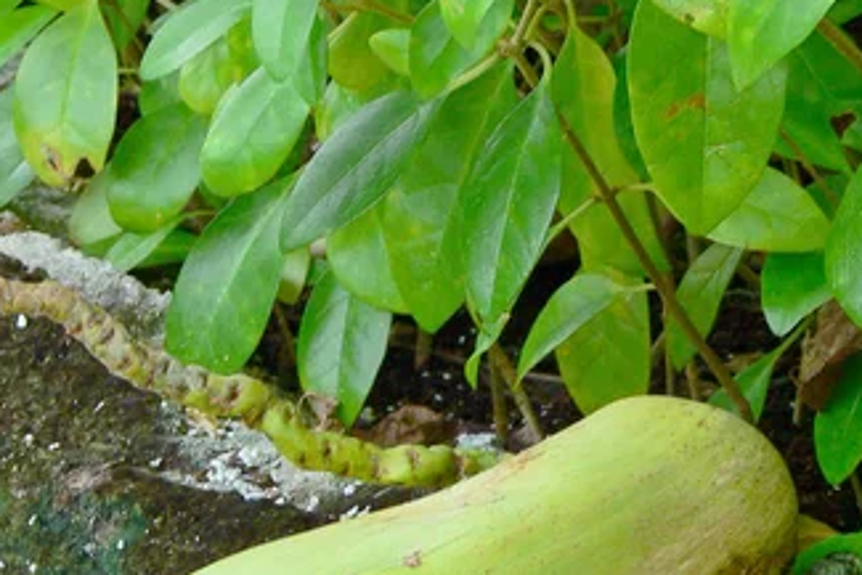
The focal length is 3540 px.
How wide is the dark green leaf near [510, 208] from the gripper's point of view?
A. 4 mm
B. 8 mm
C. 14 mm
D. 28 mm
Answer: D
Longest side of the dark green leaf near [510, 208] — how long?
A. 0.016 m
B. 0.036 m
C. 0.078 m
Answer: C
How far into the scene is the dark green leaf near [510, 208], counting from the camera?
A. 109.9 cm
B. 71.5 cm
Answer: A
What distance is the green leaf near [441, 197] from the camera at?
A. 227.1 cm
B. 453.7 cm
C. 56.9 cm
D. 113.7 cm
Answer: D
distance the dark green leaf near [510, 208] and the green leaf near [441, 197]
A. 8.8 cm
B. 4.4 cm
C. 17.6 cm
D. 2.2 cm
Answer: B
